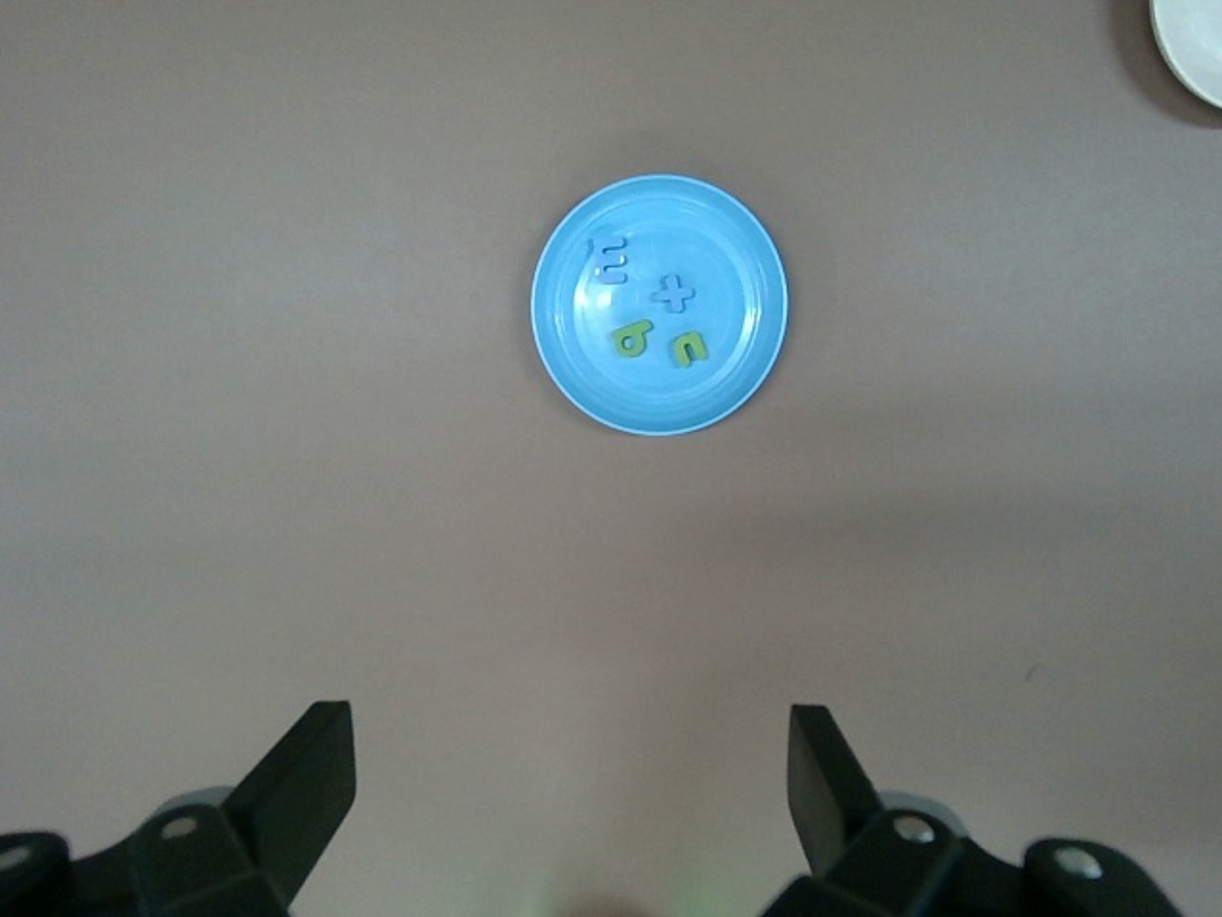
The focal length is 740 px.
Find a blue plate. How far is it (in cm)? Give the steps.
Pixel: (659, 300)
Edges: (659, 176), (659, 434)
Size in pixels = 434 - 176 = 258 px
Actual size ≈ 19.8 cm
Depth = focal length × actual size / size in pixels = 740 × 19.8 / 258 = 56.8 cm
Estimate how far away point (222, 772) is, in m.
0.687
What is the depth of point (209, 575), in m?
0.652
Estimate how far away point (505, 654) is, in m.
0.658
